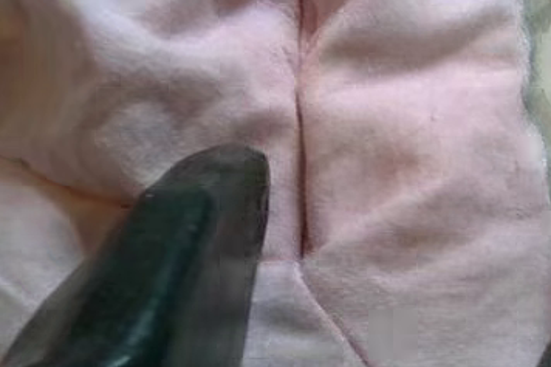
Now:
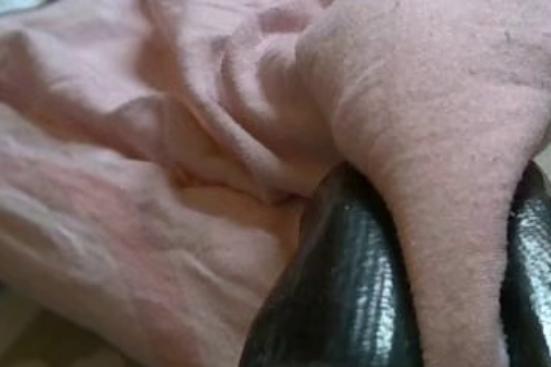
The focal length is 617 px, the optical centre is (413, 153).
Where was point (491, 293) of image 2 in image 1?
moved
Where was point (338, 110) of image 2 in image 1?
moved
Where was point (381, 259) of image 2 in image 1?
moved
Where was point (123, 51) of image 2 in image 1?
out of view
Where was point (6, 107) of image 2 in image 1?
out of view
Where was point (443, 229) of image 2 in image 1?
moved
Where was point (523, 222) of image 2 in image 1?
moved
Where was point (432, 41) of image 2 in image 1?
moved
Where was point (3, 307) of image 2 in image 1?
out of view
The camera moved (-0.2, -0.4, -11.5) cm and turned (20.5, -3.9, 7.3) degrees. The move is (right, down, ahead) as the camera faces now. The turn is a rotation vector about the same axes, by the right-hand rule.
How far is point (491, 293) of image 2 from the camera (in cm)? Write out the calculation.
In image 1: it moved, so can't triangulate
Depth ~ 5.8 cm
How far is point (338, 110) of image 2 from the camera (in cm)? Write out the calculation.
In image 1: it moved, so can't triangulate
Depth ~ 7.8 cm
